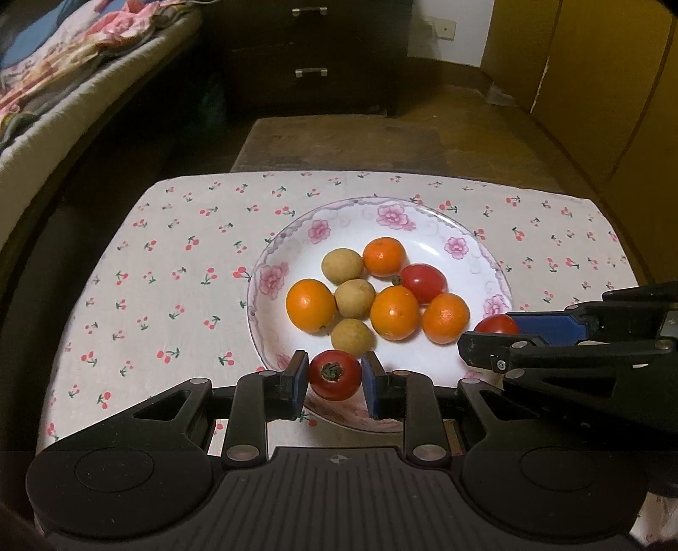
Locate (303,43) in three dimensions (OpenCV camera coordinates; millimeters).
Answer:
(-98, -687, 701)

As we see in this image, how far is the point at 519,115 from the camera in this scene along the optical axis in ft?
2.971

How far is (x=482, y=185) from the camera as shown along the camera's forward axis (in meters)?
0.319

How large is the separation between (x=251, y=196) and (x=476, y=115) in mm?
1088

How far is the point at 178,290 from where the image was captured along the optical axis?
24.9 centimetres

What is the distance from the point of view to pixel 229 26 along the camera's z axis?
62.0 centimetres

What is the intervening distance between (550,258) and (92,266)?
1.715 feet

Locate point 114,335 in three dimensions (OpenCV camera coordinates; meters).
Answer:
(-0.191, 0.042, 0.220)

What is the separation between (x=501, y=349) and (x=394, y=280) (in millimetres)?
122

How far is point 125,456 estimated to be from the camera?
51mm

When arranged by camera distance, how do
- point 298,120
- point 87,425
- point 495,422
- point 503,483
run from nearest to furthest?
1. point 503,483
2. point 495,422
3. point 87,425
4. point 298,120

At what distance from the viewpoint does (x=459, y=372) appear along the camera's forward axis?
0.201 metres

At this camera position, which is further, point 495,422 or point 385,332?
point 385,332

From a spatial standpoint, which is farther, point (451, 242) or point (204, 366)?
point (451, 242)

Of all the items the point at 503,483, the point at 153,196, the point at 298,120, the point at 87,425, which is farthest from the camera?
the point at 298,120

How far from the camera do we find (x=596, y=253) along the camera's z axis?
27.5cm

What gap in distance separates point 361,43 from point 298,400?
0.953m

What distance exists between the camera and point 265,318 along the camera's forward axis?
20.9 centimetres

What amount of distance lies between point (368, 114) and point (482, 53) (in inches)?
28.24

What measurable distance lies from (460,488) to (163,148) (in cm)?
66.4

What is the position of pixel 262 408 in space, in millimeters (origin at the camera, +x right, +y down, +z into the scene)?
(-21, 34, 82)

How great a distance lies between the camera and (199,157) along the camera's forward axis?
716mm

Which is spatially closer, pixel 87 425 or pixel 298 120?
pixel 87 425
